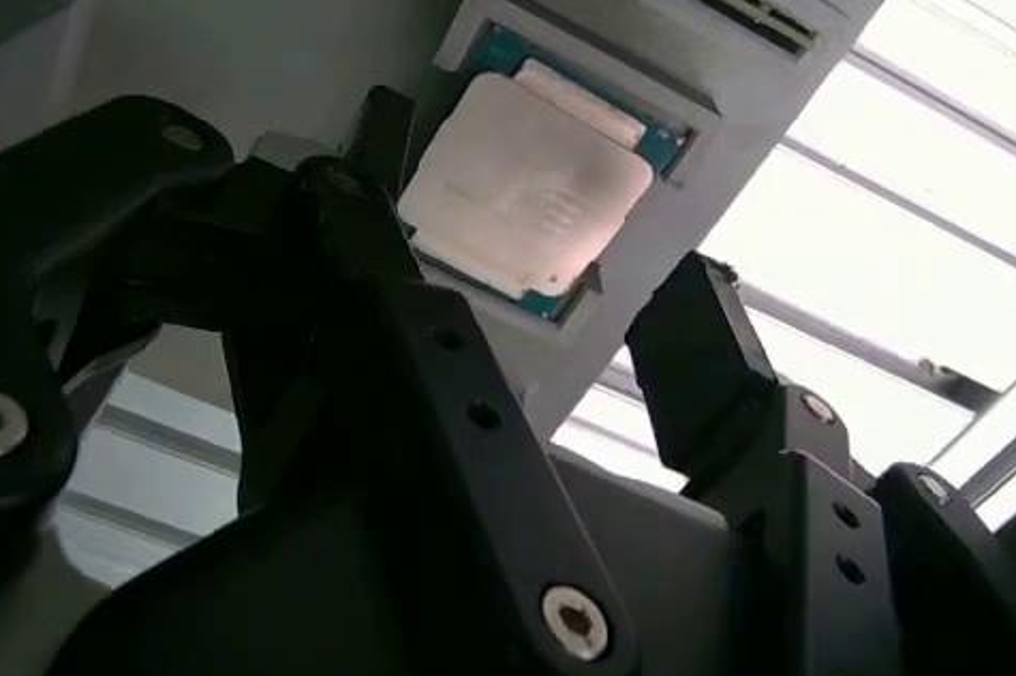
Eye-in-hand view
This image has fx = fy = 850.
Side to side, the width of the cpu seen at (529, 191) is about 4.3 centimeters.
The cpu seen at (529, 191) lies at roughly 17.5 centimeters from the camera.
